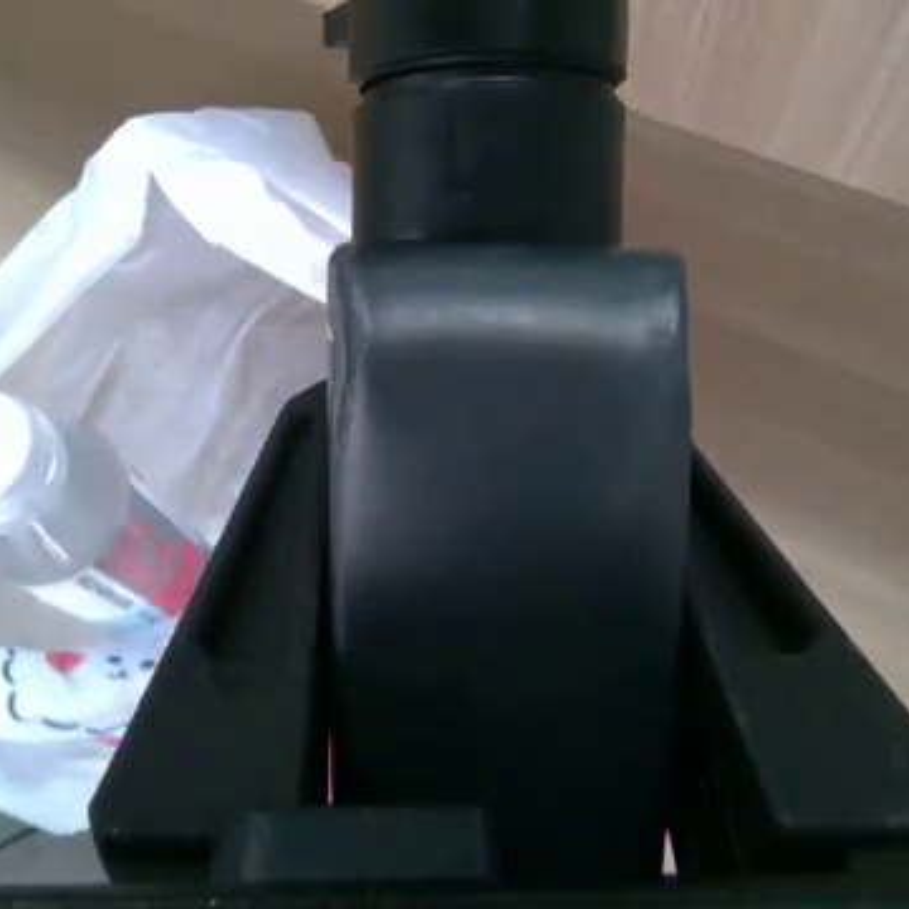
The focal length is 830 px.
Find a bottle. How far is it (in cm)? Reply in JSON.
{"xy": [18, 478], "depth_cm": 24.4}
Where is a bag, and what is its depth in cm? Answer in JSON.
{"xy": [140, 324], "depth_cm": 46.3}
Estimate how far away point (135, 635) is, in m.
0.331
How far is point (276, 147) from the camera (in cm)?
40.5
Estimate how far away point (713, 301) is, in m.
0.470
